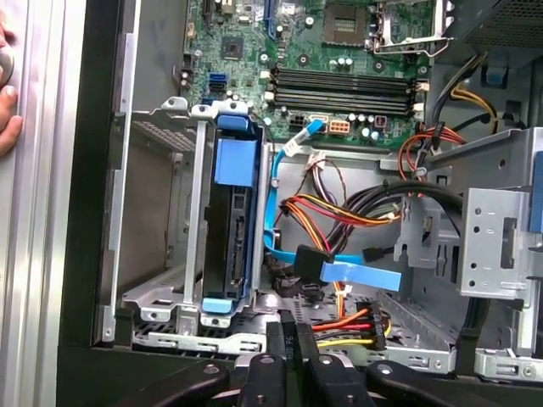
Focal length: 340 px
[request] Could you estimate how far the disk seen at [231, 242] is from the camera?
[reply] approximately 20 centimetres
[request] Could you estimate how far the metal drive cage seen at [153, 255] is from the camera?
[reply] approximately 30 centimetres
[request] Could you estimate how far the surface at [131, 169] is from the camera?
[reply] approximately 24 centimetres
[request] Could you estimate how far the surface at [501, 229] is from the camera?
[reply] approximately 18 centimetres
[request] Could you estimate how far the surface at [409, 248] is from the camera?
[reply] approximately 29 centimetres
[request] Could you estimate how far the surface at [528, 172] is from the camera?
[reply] approximately 19 centimetres
